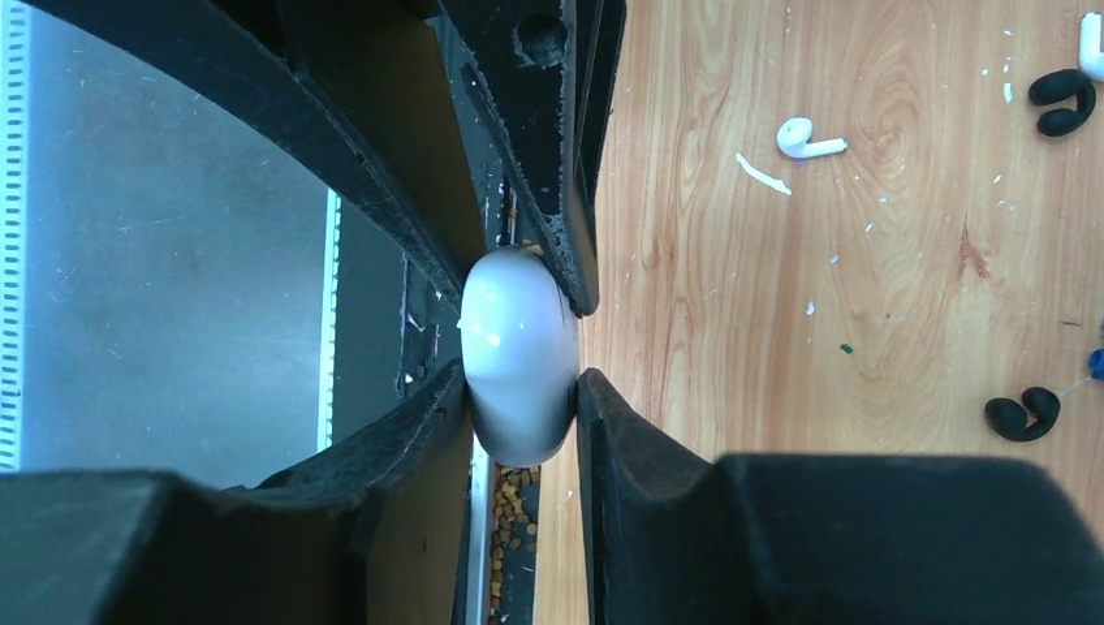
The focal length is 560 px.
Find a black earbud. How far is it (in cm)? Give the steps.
Position in the image: (1064, 83)
Endpoints: (1055, 71), (1072, 130)
Span in pixels = √((1072 - 1055)² + (130 - 71)²) = 61 px
Real span ≈ 2.6 cm
Distance from the camera = focal length · real span / span in pixels = 560 · 2.6 / 61 = 23.9 cm
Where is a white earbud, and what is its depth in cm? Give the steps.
Position in the image: (794, 130)
Endpoints: (782, 127), (828, 154)
Span in pixels = √((828 - 782)² + (154 - 127)²) = 53 px
Real span ≈ 2.6 cm
Distance from the camera = focal length · real span / span in pixels = 560 · 2.6 / 53 = 27.5 cm
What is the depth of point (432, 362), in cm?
35.2
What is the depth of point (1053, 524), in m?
0.031
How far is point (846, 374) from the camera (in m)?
0.271
